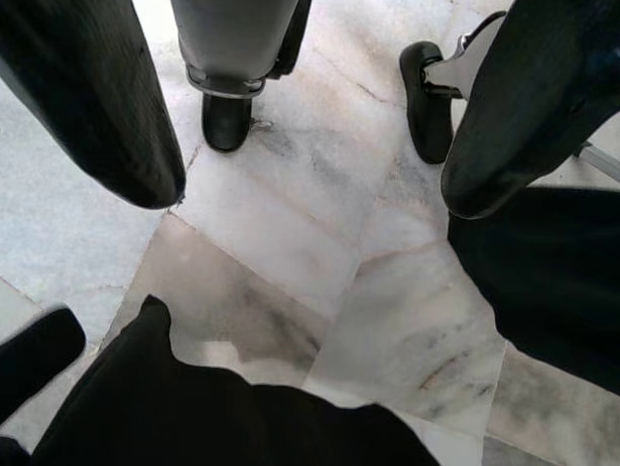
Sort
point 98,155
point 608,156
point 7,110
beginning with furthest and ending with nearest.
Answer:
point 608,156, point 7,110, point 98,155

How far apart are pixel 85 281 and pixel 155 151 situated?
56.5 cm

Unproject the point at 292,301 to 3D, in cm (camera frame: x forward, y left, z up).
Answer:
(61.7, 2.8, -10.5)

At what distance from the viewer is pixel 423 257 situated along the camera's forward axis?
0.653 metres

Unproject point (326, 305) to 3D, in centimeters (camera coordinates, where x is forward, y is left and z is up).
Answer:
(62.8, -2.4, -11.3)

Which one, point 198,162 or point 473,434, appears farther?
point 473,434

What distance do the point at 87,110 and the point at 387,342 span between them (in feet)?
2.103

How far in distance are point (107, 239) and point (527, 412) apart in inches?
29.76

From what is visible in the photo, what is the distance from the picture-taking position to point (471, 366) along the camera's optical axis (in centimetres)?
68.3

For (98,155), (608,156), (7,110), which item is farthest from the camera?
(608,156)

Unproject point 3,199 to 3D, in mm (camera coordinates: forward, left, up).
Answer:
(543, 423, 47)

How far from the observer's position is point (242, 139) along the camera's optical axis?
589 mm

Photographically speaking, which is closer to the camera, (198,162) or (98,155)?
(98,155)

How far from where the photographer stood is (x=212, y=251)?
0.591 meters

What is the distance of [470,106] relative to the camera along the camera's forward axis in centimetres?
9.0

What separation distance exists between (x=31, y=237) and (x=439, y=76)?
605 mm

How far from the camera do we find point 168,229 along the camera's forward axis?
0.579 m

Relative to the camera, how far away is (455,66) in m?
0.496

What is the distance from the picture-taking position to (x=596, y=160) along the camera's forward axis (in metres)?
0.657

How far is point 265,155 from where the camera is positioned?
0.600 meters

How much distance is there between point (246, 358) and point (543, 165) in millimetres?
586

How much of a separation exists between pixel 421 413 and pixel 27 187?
695mm
